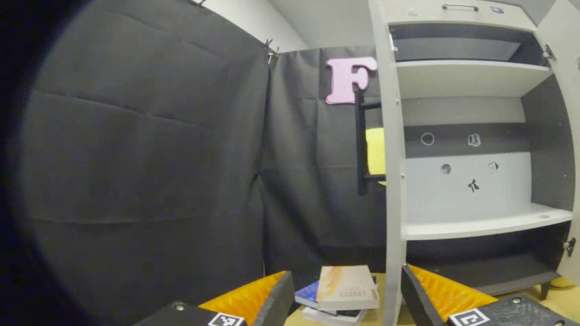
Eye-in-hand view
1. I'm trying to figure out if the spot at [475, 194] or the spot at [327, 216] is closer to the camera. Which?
the spot at [475, 194]
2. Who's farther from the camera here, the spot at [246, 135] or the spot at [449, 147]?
the spot at [246, 135]
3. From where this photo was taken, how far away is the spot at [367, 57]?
approximately 43.2 inches
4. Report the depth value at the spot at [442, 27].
approximately 16.4 inches
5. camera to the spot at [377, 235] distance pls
approximately 35.7 inches
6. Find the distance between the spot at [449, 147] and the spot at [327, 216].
approximately 26.3 inches
